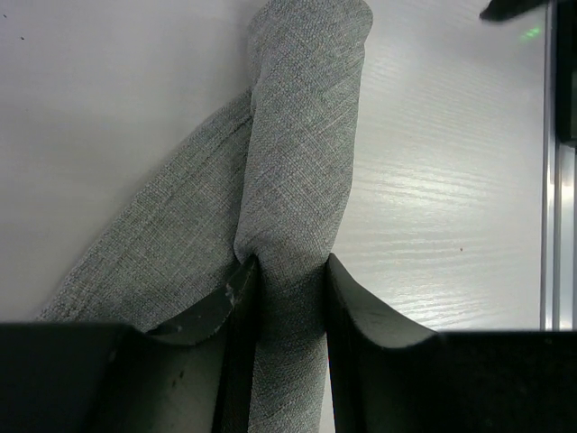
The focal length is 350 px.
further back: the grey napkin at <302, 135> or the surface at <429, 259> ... The surface at <429, 259>
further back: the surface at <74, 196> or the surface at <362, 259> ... The surface at <362, 259>
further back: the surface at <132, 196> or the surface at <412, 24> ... The surface at <412, 24>
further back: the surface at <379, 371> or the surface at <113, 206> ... The surface at <113, 206>
